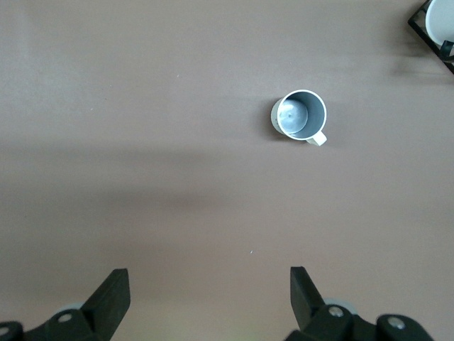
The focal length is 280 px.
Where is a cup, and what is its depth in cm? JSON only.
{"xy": [299, 114], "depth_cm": 53.5}
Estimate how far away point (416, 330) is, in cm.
9.2
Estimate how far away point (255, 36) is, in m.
0.516
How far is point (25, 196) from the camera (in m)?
0.576
